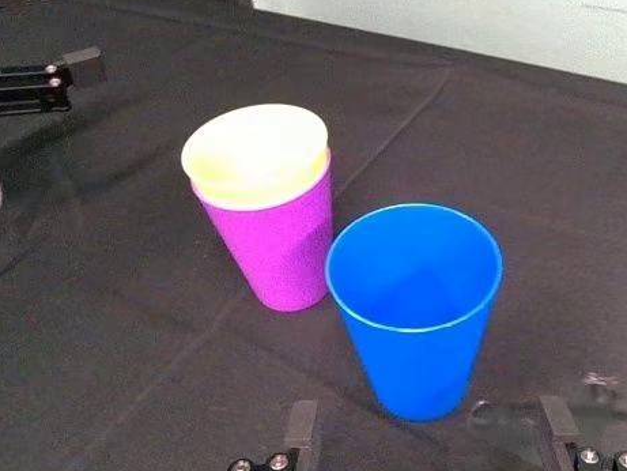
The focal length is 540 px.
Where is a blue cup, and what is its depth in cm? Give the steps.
Position in the image: (414, 271)
Edge pixels: (375, 391), (434, 204)
Apparent span = √((434 − 375)² + (391 − 204)²) = 196 px
Actual span ≈ 8.3 cm
Distance from the camera = focal length × actual span ÷ apparent span = 540 × 8.3 ÷ 196 = 22.9 cm
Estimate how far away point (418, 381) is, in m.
0.20
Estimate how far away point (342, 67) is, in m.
0.48
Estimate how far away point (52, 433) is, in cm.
24.4
